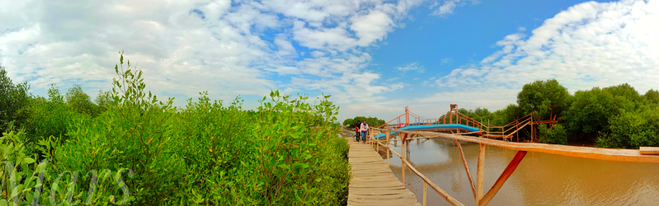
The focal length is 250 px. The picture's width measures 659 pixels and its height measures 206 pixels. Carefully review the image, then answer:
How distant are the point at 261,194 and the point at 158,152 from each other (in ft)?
3.74

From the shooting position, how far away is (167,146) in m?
2.70

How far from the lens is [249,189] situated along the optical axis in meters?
2.21

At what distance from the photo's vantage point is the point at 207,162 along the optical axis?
355 cm

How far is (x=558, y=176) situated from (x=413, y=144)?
1951 centimetres

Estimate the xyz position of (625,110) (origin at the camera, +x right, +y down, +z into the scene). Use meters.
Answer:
(24.28, 0.65, 20.41)

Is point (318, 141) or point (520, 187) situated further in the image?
point (520, 187)

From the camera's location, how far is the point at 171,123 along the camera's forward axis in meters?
2.65

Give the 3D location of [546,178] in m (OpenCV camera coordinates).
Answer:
(12.22, 4.28, 14.02)

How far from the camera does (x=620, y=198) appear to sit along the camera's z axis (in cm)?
1084

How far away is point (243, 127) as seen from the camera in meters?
4.12

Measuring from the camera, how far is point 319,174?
269 centimetres

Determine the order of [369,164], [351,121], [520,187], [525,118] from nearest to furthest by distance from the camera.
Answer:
[369,164], [520,187], [525,118], [351,121]

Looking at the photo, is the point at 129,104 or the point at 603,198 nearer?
the point at 129,104

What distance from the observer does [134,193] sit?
7.50 feet

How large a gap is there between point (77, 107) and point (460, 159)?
26.5 meters

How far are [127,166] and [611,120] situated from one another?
96.6 ft

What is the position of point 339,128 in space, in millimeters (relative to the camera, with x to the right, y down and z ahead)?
(130, 330, 3227)

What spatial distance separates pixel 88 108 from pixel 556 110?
4058 centimetres

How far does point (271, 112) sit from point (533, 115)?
33.8 m

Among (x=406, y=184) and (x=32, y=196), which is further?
(x=406, y=184)

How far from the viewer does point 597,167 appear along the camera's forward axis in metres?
15.6

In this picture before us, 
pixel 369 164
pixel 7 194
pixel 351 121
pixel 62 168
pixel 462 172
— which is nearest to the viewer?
pixel 7 194
